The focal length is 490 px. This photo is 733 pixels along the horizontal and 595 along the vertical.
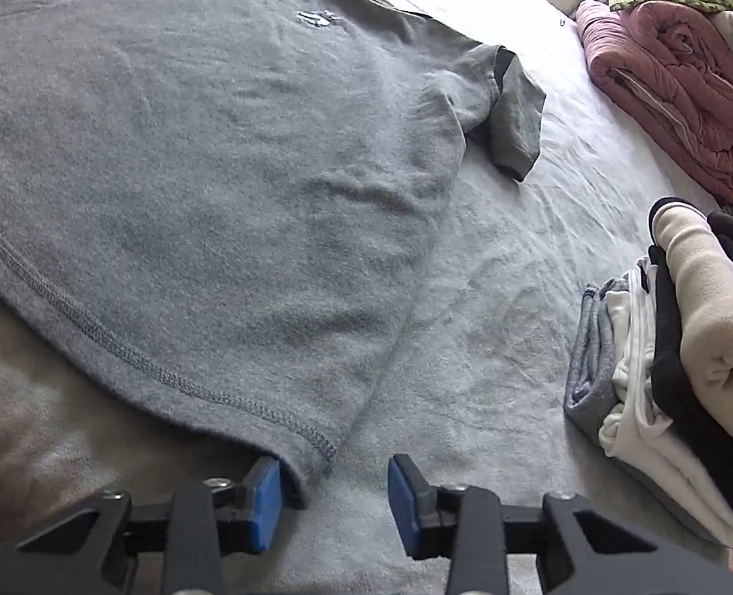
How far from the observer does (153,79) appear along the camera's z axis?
0.254 meters

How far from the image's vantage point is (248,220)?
0.756 feet

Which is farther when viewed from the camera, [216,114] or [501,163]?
[501,163]

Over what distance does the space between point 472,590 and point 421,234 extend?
23.7 centimetres

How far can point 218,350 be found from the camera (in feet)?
0.612

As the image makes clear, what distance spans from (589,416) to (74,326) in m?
0.263

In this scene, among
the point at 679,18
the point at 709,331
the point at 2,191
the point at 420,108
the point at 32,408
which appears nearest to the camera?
the point at 32,408

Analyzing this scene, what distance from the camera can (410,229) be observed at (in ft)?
0.916

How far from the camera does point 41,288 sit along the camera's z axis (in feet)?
0.529

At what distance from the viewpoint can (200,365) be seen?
7.05 inches

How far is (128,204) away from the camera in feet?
0.663

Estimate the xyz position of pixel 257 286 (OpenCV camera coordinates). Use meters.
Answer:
(-0.048, -0.005, 0.212)

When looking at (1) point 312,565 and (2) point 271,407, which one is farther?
(2) point 271,407

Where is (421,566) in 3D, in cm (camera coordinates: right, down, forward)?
(2.3, 10.6, 17.1)

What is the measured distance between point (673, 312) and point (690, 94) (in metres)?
0.861

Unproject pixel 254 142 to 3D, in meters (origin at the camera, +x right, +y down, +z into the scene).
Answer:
(-0.062, -0.089, 0.263)

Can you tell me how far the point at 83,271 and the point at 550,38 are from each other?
103.6 cm

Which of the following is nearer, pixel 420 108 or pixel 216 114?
pixel 216 114

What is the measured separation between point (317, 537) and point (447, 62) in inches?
17.53

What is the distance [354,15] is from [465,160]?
0.706 feet

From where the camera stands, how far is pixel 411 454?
7.97 inches

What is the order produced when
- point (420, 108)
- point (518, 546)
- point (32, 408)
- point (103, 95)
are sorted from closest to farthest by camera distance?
1. point (518, 546)
2. point (32, 408)
3. point (103, 95)
4. point (420, 108)

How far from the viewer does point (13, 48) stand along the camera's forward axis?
0.720ft
